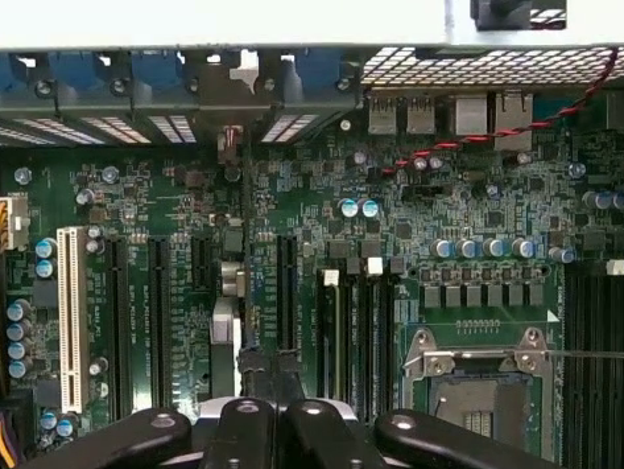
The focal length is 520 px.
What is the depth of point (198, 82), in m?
0.141
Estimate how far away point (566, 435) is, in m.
0.258
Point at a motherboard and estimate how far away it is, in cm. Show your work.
Position in the image: (420, 286)
Opposite edges: (7, 271), (584, 285)
Apparent size = sqrt((584 - 7)**2 + (285 - 271)**2) = 577 px
Real size ~ 28.3 cm
Distance = focal length * real size / apparent size = 520 * 28.3 / 577 = 25.5 cm
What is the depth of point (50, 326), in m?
0.249
